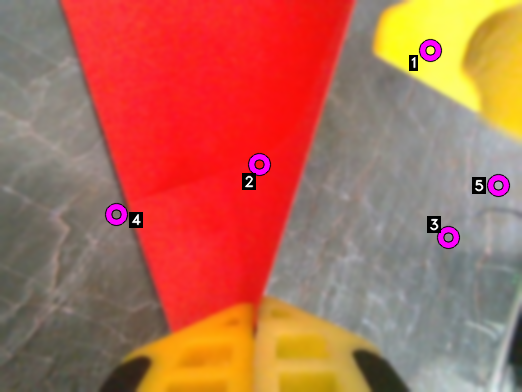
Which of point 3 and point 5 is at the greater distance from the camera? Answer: Point 5 sits farther back.
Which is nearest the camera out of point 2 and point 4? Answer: Point 4, it seems.
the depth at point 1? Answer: Roughly 120 mm from the viewpoint.
